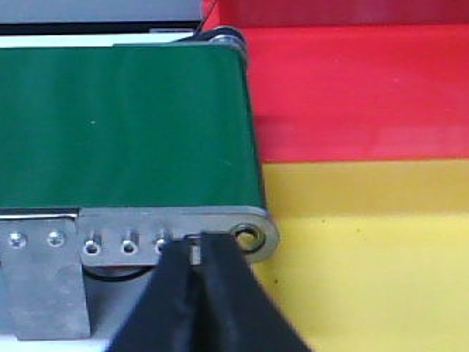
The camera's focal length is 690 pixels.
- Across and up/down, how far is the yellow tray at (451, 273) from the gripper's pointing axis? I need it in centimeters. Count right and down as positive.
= [12.2, 12.7]
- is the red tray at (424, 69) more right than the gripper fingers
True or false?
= true
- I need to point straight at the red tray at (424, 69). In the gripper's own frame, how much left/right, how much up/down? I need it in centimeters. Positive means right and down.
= [16.9, 9.0]
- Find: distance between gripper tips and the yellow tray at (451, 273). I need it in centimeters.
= 26.2
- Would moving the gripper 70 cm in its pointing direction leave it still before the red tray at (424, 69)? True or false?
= false
